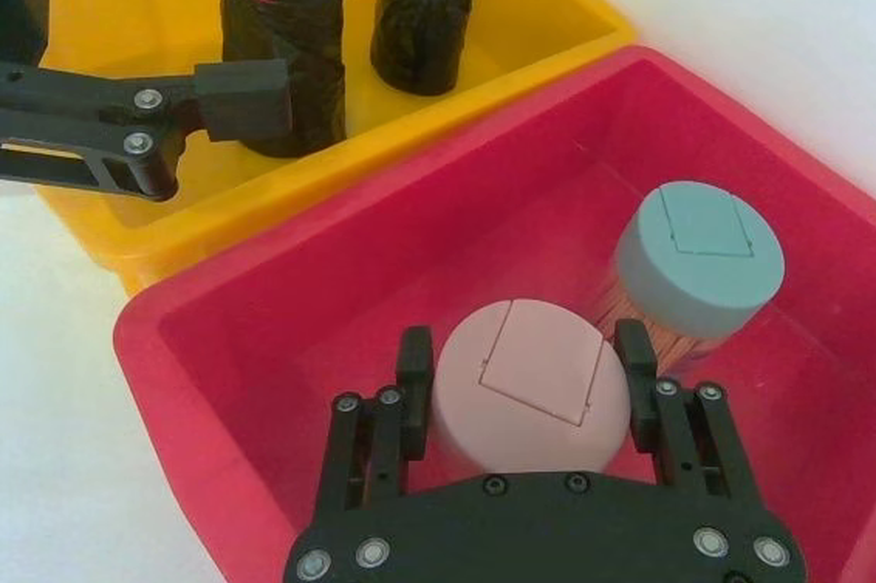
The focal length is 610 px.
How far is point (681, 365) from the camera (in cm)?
20.0
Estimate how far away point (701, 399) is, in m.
0.14
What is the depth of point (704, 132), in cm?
25.9
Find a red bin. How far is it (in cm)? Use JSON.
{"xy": [234, 354], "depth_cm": 18.8}
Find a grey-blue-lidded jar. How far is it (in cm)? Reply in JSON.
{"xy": [697, 262], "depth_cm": 17.7}
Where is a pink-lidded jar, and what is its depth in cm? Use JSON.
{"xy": [526, 384], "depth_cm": 13.4}
